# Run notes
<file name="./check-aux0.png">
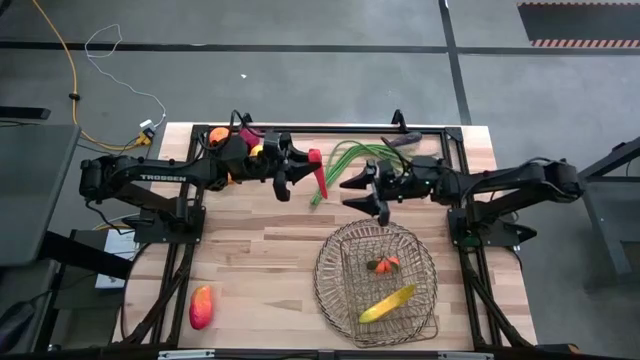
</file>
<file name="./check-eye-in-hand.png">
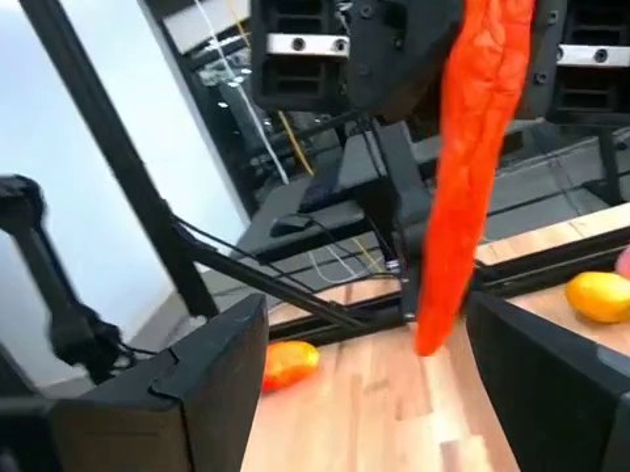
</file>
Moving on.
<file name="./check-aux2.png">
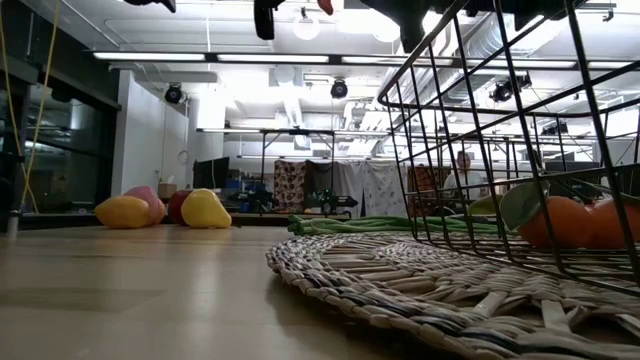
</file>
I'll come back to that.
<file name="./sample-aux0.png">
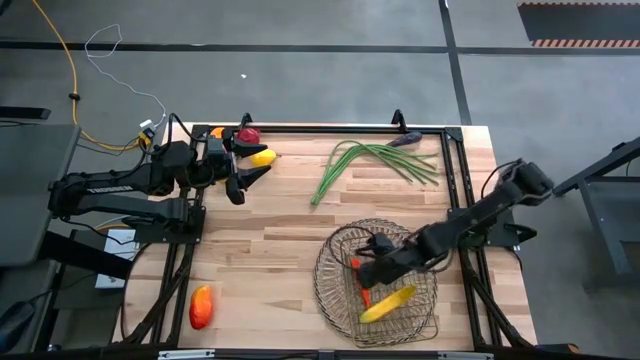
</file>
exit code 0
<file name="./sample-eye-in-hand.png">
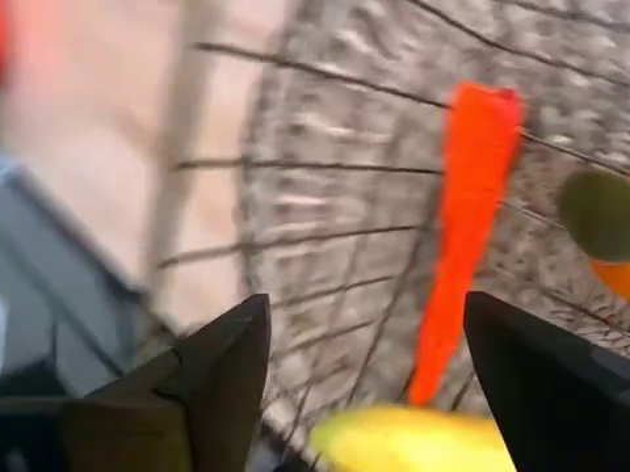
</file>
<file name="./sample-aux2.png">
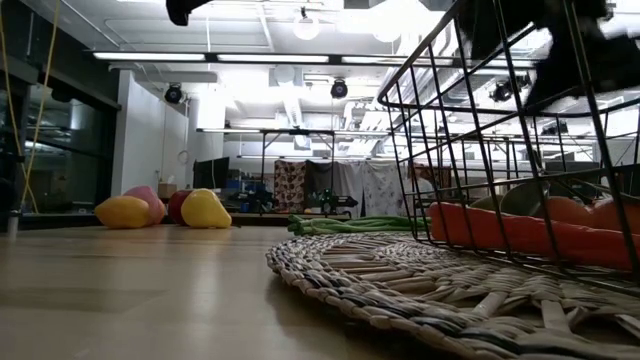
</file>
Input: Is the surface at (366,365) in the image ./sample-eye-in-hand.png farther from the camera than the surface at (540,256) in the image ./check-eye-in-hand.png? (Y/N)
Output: N
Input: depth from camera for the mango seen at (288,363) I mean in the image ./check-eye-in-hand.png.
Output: approximately 0.60 metres
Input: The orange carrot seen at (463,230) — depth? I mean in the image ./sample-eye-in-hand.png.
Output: approximately 0.19 metres
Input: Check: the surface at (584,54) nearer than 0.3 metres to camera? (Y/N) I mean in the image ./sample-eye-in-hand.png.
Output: Y
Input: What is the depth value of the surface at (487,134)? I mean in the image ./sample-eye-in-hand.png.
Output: approximately 0.18 metres
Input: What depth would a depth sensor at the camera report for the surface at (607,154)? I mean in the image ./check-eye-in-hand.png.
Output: approximately 2.34 metres
